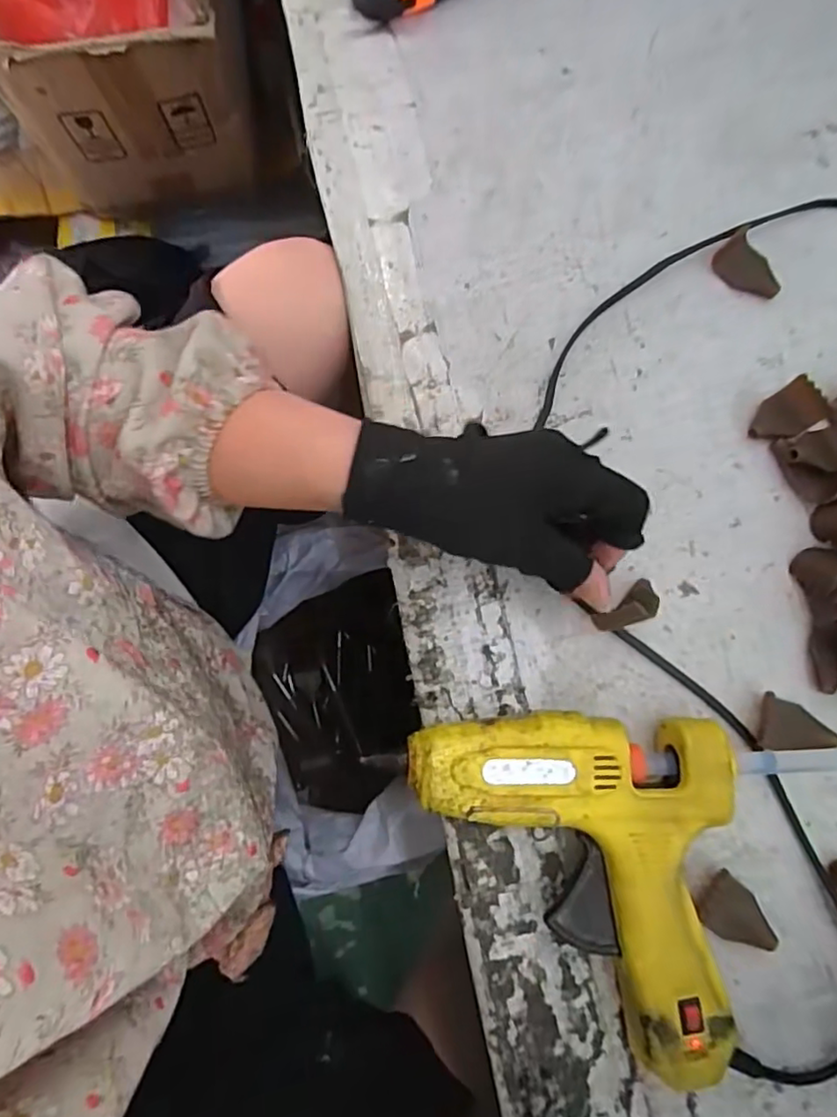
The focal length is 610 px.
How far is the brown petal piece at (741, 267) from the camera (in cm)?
36.7
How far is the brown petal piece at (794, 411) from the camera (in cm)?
35.2
